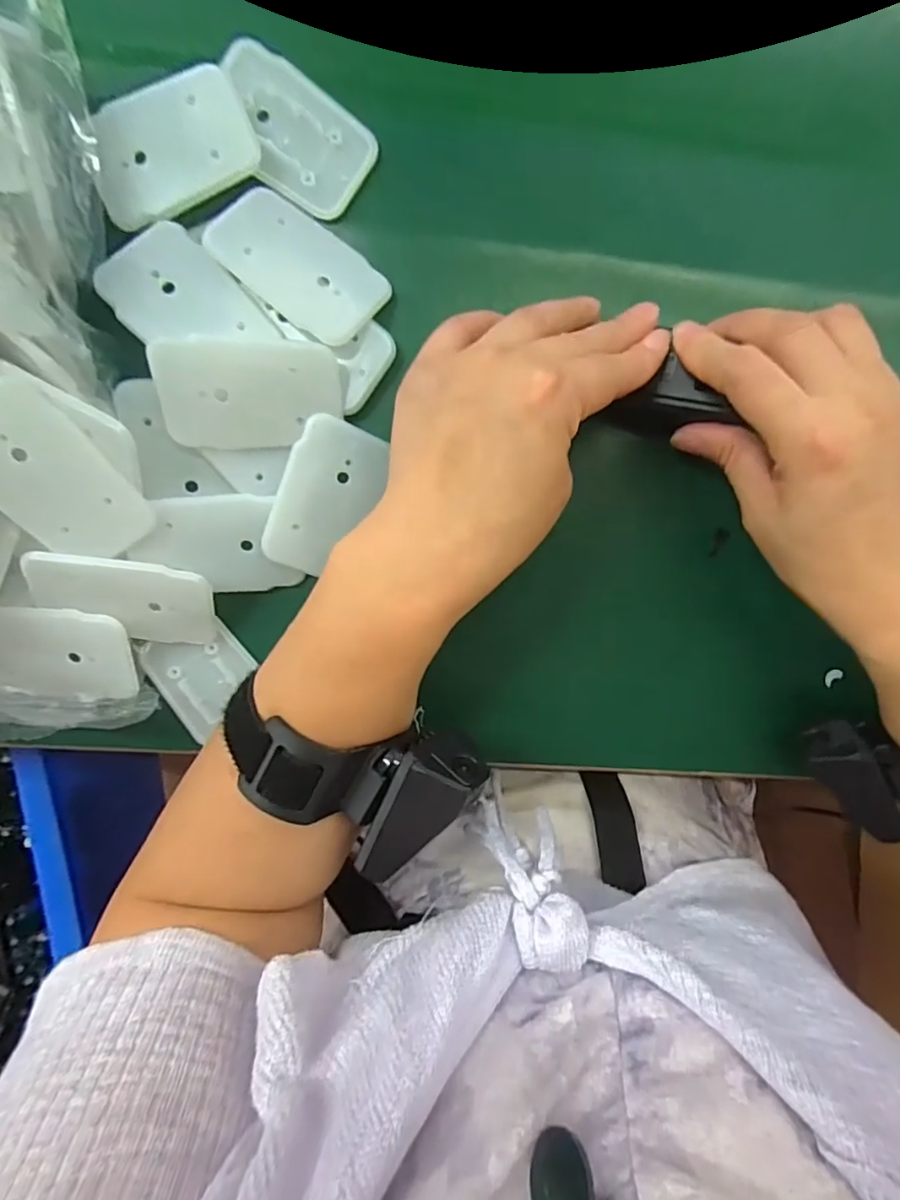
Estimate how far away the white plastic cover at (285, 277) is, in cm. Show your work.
Edge pixels: (226, 209), (368, 322)
True size: about 7.6 cm
Size in the image = sqrt((368 - 226)^2 + (322 - 209)^2) = 181 px
Focal length: about 550 px
Depth = focal length * true size / size in the image = 550 * 7.6 / 181 = 23.1 cm
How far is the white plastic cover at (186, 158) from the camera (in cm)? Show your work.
Edge pixels: (97, 186), (250, 121)
True size: about 6.6 cm
Size in the image = sqrt((250 - 97)^2 + (186 - 121)^2) = 166 px
Depth = focal length * true size / size in the image = 550 * 6.6 / 166 = 21.9 cm
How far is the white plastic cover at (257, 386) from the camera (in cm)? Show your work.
Edge pixels: (156, 392), (342, 392)
True size: about 7.8 cm
Size in the image = 342 - 156 = 186 px
Depth = focal length * true size / size in the image = 550 * 7.8 / 186 = 23.1 cm
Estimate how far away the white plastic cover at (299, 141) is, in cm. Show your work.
Edge pixels: (220, 61), (363, 183)
True size: about 7.8 cm
Size in the image = sqrt((363 - 220)^2 + (183 - 61)^2) = 188 px
Depth = focal length * true size / size in the image = 550 * 7.8 / 188 = 22.8 cm
